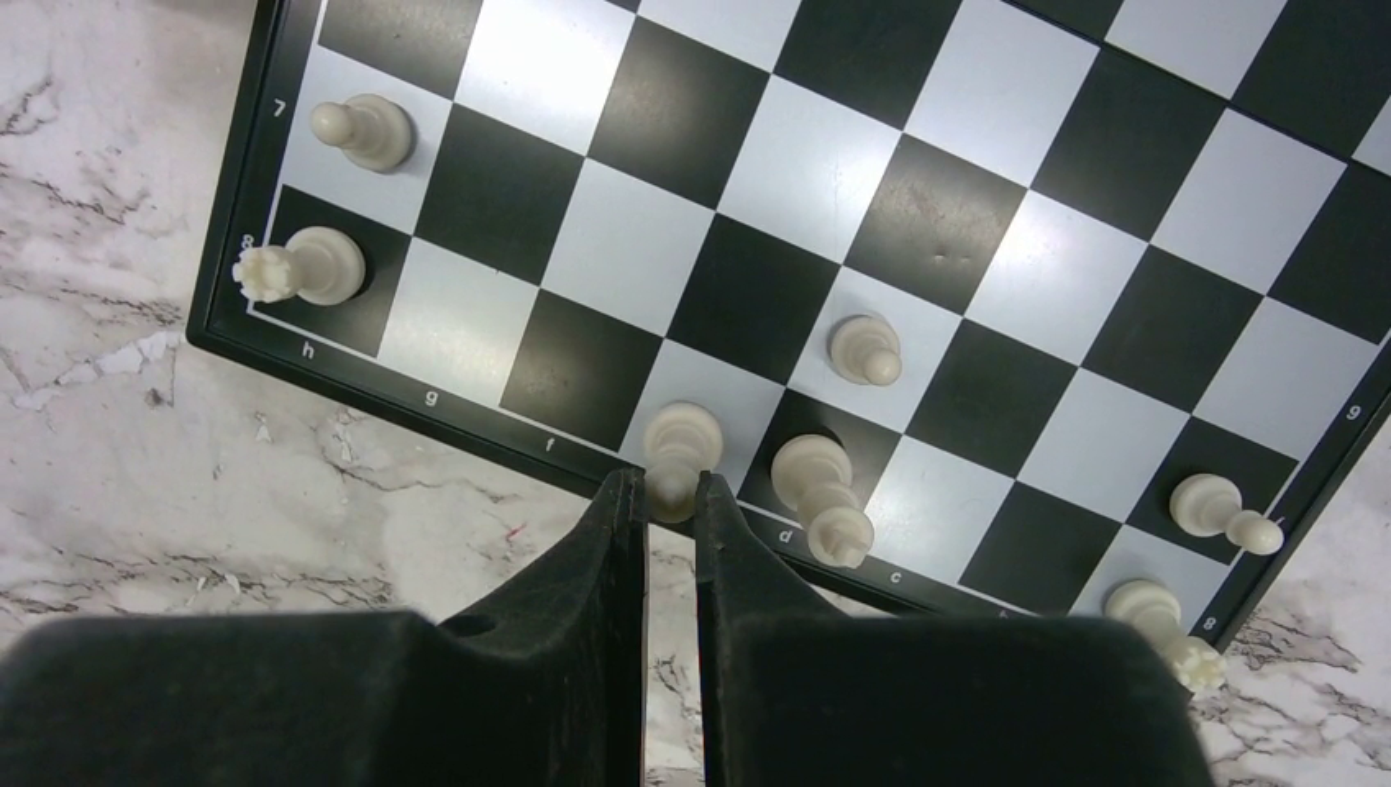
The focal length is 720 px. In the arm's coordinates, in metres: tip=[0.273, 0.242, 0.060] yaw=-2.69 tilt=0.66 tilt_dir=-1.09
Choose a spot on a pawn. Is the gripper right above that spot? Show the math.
Pawn: at (1204, 504)
Spot straight below the gripper: (676, 475)
Offset right in the image: about 0.128 m
Offset up in the image: about -0.013 m
Image right, in the arm's axes = (cos(yaw), sin(yaw)) = (cos(-2.69), sin(-2.69)) = (-0.900, -0.436)
Image up, in the arm's axes = (-sin(yaw), cos(yaw)) = (0.436, -0.900)
Move = offset right * image right + offset up * image up = 0.128 * (-0.900, -0.436) + (-0.013) * (0.436, -0.900) = (-0.121, -0.044) m
Goal = tip + move = (0.273, 0.242) + (-0.121, -0.044) = (0.152, 0.198) m
Length of the move = sqrt((-0.121)^2 + (-0.044)^2) = 0.129 m
Lined up (within 0.02 m)? 0.129 >= 0.02, so no
